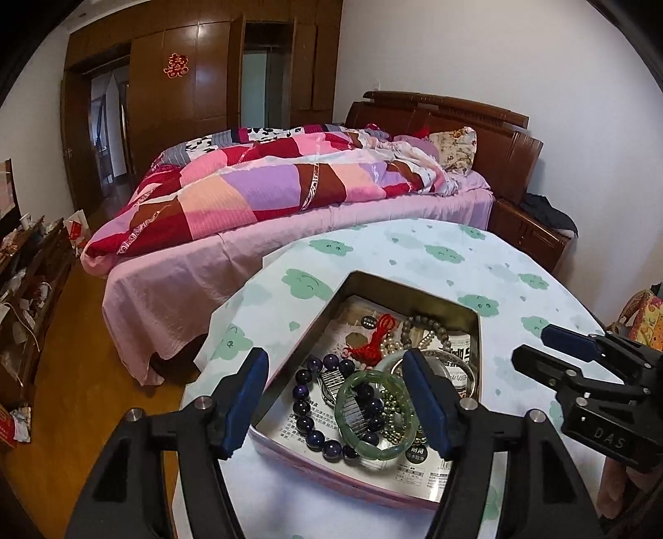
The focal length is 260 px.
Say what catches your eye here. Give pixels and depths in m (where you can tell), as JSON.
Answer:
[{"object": "green bangle", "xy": [375, 414]}, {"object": "tin", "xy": [418, 301], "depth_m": 0.265}]

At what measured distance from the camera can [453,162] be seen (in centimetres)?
133.0

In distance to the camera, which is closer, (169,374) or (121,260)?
(121,260)

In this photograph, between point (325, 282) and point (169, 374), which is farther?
point (169, 374)

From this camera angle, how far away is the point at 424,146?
136.2 cm

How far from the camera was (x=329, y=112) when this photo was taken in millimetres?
2921

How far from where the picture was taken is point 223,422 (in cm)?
6.7

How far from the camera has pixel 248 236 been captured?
28.21 inches

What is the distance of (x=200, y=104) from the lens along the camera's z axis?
206.1 cm

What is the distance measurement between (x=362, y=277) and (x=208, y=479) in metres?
0.250

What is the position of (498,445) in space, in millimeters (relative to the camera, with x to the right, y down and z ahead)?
(54, 52, 58)

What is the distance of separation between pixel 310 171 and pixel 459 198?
81.7 centimetres

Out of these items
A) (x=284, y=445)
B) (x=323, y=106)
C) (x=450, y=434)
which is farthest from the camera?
(x=323, y=106)

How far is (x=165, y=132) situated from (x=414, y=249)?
10.197 ft

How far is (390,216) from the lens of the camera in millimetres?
956

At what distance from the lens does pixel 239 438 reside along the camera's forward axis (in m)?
0.071

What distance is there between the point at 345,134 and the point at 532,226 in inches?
47.36

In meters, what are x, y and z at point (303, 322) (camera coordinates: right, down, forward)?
(-0.032, 0.038, 0.264)
